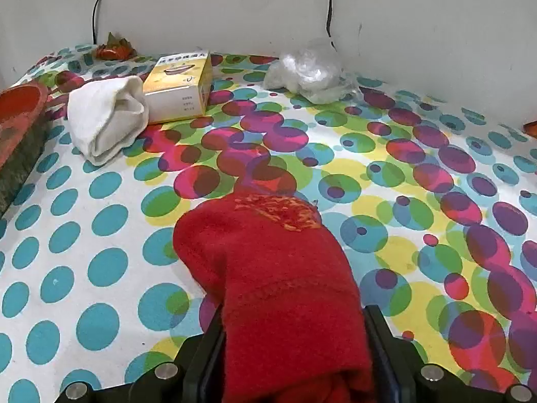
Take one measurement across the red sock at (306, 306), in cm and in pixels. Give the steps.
Actual span ≈ 4.1 cm
Endpoints: (226, 332), (358, 290)
Span in pixels = √((358 − 226)² + (332 − 290)²) = 139 px
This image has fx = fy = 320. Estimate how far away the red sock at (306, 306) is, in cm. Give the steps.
Depth = focal length × actual span ÷ span in pixels = 320 × 4.1 ÷ 139 = 9.4 cm
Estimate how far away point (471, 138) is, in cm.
22.5
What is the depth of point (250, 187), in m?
0.18
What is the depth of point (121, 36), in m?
0.34
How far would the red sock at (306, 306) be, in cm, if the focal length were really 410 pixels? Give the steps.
Depth = focal length × actual span ÷ span in pixels = 410 × 4.1 ÷ 139 = 12.1 cm
